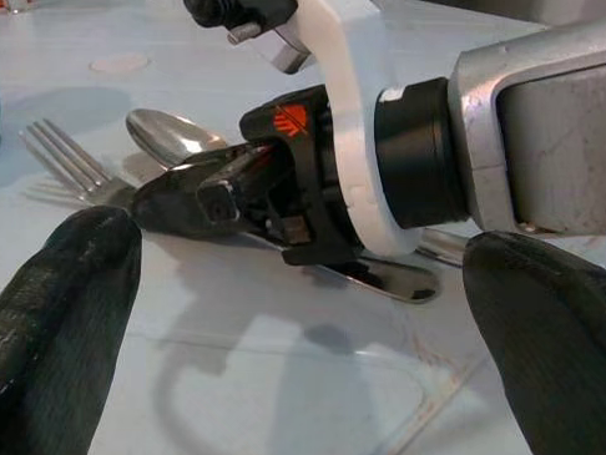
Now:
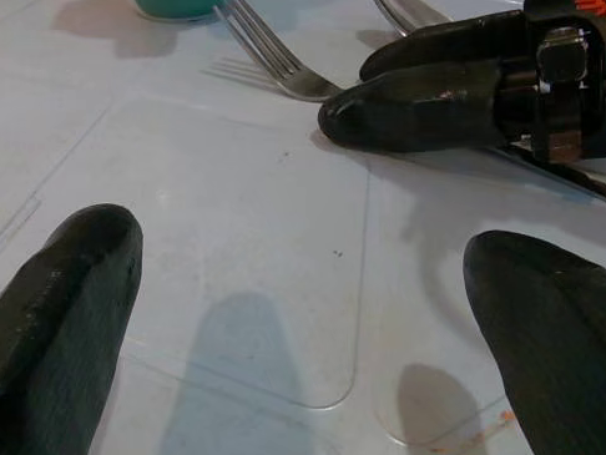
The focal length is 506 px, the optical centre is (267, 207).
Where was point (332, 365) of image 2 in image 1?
out of view
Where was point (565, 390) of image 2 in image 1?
on the gripper
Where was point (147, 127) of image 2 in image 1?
out of view
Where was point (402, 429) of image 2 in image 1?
out of view
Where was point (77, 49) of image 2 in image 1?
out of view
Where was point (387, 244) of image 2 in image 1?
hidden
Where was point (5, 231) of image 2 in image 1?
out of view
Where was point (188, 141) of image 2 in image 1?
out of view
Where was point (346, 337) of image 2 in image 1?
out of view
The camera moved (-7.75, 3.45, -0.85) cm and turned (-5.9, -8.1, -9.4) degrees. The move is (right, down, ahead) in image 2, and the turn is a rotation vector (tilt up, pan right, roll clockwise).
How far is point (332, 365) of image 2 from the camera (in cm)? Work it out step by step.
Match in image 1: out of view, so can't triangulate
Depth by eye ≈ 12.6 cm
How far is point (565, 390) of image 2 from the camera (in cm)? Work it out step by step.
Match in image 1: it moves with the camera, so can't triangulate
Depth by eye ≈ 7.0 cm
